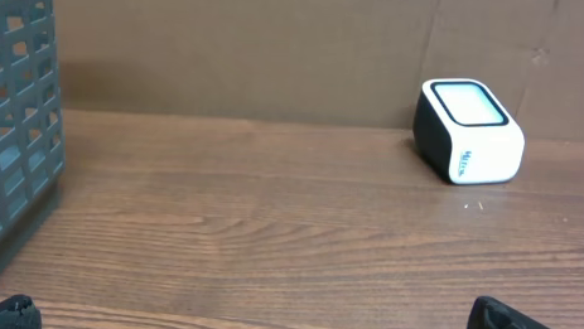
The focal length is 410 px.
Looking through the camera, the spot at (169, 284) is about 12.6 inches away.
Of the spot at (119, 272) and the spot at (522, 255), nearest the camera position is the spot at (119, 272).
From the camera's viewpoint, the closer of the spot at (520, 281) and the spot at (415, 22) is the spot at (520, 281).
The 3D distance between the spot at (415, 22) and the spot at (520, 281) comes to 14.1 inches.
